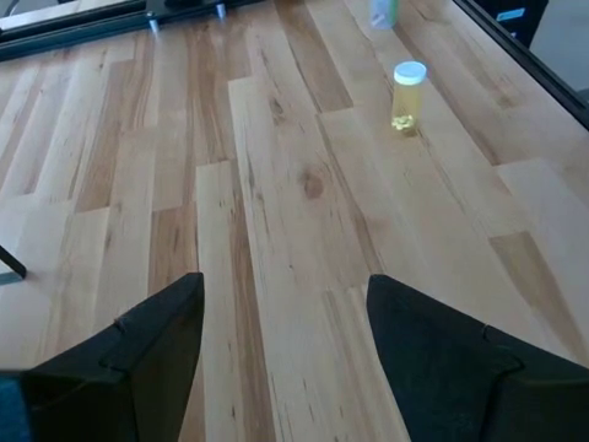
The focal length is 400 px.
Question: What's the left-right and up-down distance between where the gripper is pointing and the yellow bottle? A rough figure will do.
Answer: Right: 123 mm and up: 63 mm

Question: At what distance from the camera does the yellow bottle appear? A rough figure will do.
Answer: Approximately 349 mm

